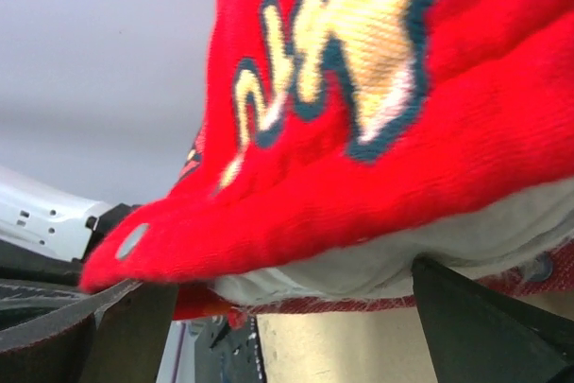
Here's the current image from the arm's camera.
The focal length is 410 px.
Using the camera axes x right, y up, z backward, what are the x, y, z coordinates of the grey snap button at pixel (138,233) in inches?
(-2.1, -0.6, -5.3)
